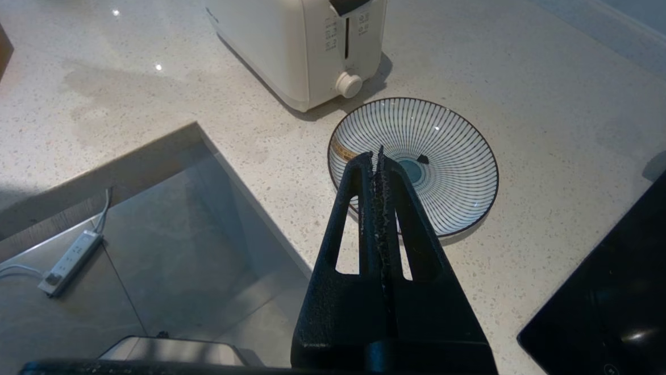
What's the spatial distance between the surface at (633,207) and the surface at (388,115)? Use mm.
296 millimeters
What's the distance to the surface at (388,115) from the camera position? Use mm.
434 millimeters
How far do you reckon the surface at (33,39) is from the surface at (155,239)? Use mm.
870 millimeters
